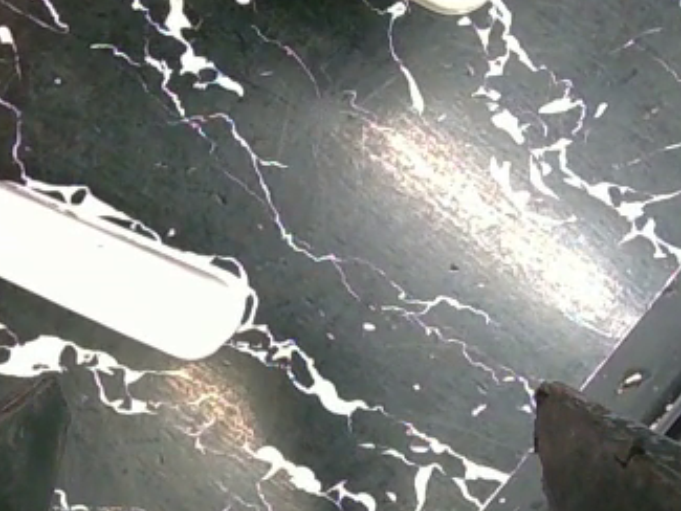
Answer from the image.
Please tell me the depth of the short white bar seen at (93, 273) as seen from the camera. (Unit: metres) The depth is 0.262 m.
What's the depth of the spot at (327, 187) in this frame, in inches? 12.4 in, roughly.
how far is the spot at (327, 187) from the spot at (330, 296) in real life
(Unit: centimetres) That's roughly 4.2 cm.
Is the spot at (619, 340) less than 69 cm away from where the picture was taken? yep
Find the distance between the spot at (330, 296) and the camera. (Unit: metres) Looks like 0.315 m.
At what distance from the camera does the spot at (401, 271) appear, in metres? The camera is 0.317 m from the spot at (401, 271).
